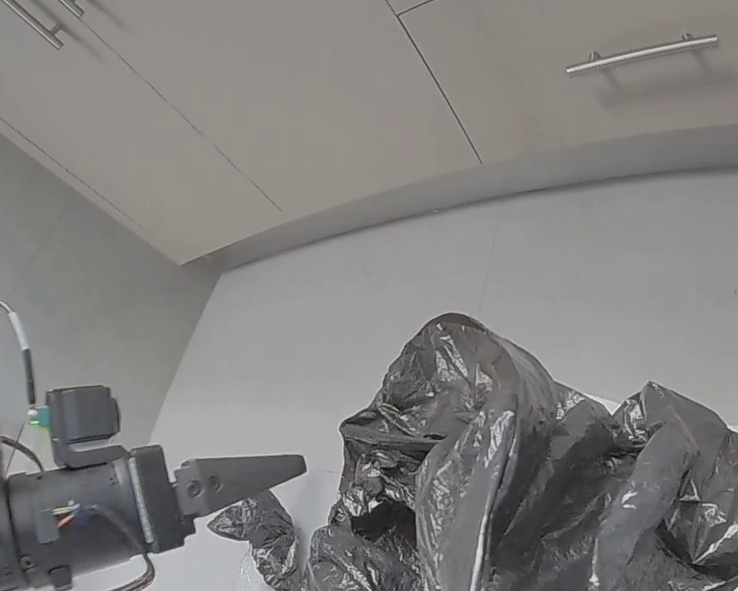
Question: What is the distance between the camera and the surface at [675, 230]?
1) 0.281 meters
2) 0.854 meters
3) 1.487 meters
4) 0.490 meters
Answer: 4

Question: From where this photo was taken, how far away is the surface at [291, 139]?
1) 0.226 meters
2) 0.389 meters
3) 1.150 meters
4) 0.669 meters
Answer: 4

Question: please estimate depth for the surface at [258, 517]
1) 0.508 meters
2) 0.350 meters
Answer: 1

Question: Estimate the real-world distance between the surface at [258, 183] and the surface at [291, 139].
1) 0.264 meters
2) 0.130 meters
Answer: 2

Question: What distance separates the surface at [258, 183] from the camera?
1) 0.437 meters
2) 1.362 meters
3) 0.247 meters
4) 0.771 meters
Answer: 4

Question: Determine whether the surface at [535, 206] or the surface at [731, 143] is closer to the camera.
1) the surface at [731, 143]
2) the surface at [535, 206]
Answer: 1

Question: Now find how far the surface at [300, 240] is from the surface at [675, 230].
1) 0.723 meters
2) 0.385 meters
Answer: 1

